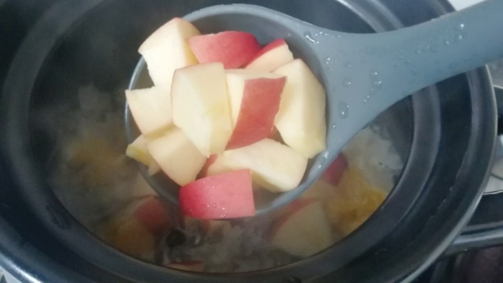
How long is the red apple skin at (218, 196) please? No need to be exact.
0.03 m
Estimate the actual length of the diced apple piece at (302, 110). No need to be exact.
0.04 m
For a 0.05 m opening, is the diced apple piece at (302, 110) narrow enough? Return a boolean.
true
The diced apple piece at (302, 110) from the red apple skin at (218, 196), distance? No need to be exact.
0.05 m
